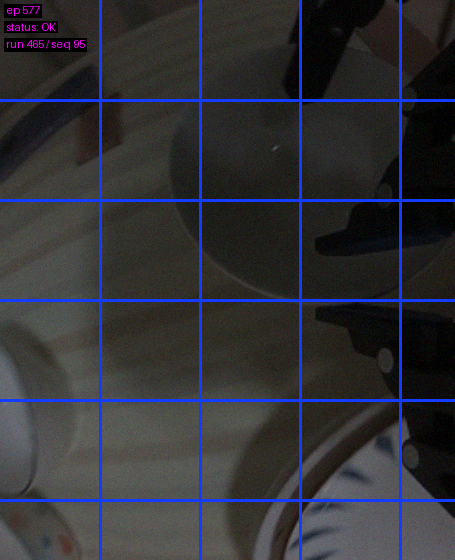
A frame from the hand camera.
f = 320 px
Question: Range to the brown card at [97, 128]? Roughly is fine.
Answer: 10 inches

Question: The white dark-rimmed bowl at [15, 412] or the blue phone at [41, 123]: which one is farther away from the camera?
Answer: the blue phone

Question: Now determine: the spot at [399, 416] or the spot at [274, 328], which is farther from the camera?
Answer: the spot at [274, 328]

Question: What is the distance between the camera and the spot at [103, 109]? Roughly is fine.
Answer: 10 inches

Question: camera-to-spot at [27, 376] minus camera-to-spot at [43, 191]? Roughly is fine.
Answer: -4 inches

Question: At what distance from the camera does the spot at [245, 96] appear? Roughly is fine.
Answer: 5 inches

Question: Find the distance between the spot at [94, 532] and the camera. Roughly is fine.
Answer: 7 inches

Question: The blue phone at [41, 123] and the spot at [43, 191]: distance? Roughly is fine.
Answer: 4 inches

